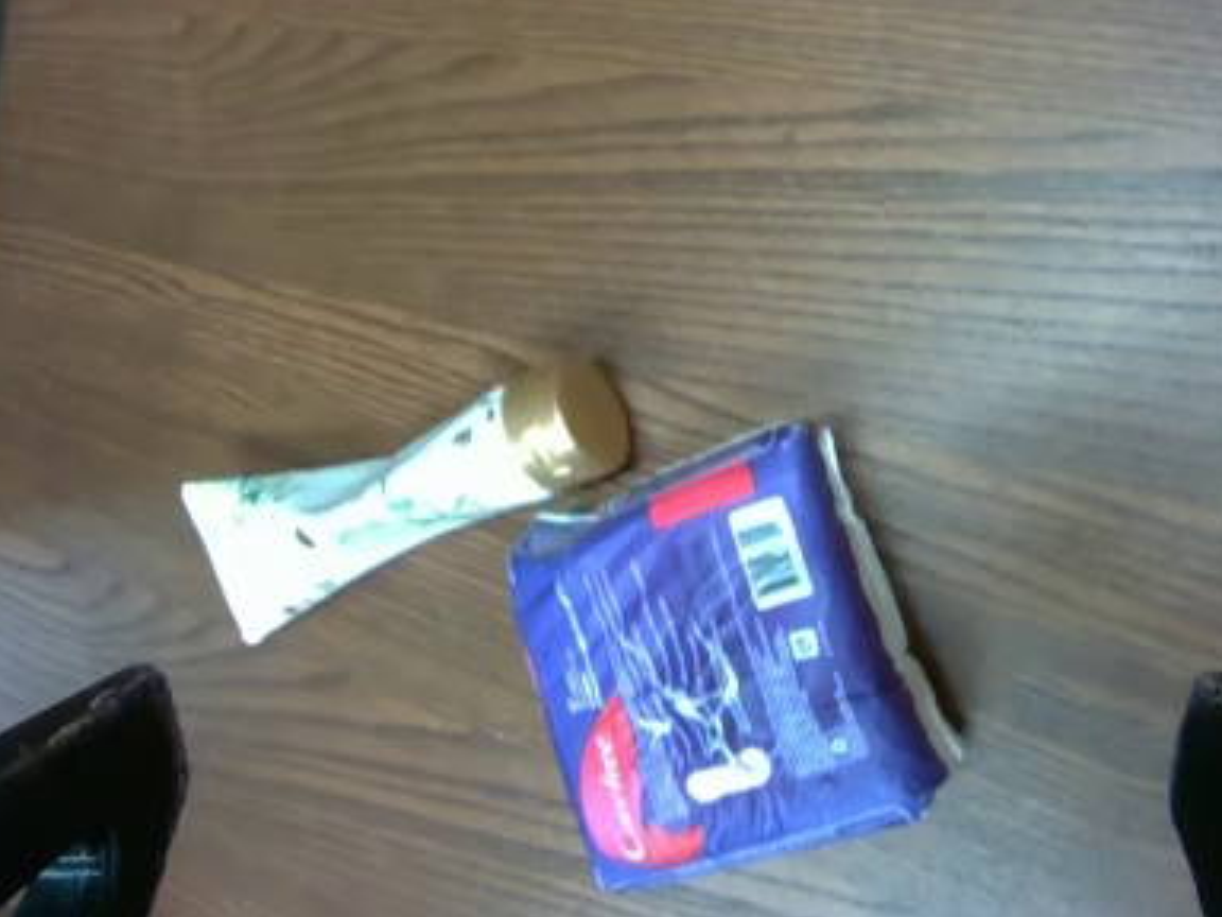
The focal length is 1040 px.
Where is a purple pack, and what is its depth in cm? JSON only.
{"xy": [755, 740], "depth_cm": 33.0}
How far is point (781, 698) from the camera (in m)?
0.328
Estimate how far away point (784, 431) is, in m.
0.343
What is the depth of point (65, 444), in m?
0.537
